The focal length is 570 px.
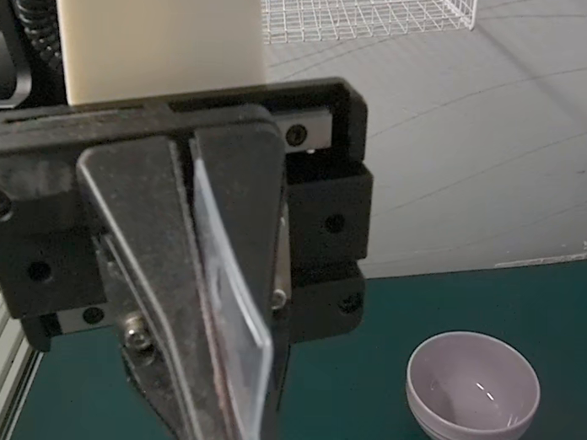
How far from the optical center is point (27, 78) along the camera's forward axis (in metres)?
0.202

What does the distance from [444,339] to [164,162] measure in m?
0.501

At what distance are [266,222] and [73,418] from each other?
53.8 centimetres

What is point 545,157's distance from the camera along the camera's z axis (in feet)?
2.341

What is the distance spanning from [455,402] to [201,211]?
514 millimetres

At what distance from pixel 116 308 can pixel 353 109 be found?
75mm

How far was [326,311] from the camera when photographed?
0.515 ft

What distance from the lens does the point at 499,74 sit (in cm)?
66.1

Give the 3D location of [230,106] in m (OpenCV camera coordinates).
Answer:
(-0.016, -0.026, 0.145)

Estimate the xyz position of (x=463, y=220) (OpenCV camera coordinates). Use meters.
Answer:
(0.218, 0.005, 0.747)

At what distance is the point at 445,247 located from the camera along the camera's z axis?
0.762 meters

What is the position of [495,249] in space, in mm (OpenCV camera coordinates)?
(269, 40, 772)

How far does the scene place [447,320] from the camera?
0.683 m

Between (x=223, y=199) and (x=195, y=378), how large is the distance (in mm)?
37

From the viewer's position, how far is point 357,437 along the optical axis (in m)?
0.544

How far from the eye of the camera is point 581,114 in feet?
2.268

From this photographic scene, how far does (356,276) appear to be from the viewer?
0.509 feet

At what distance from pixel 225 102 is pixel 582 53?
2.061 feet
